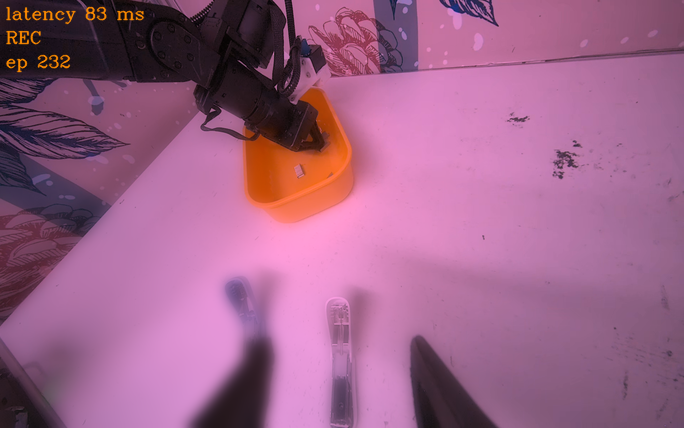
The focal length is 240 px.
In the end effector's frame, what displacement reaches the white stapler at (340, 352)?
0.002m to the right / 0.148m down / 0.099m forward
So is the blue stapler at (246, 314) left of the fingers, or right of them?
Left
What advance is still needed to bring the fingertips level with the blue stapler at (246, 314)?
0.145m
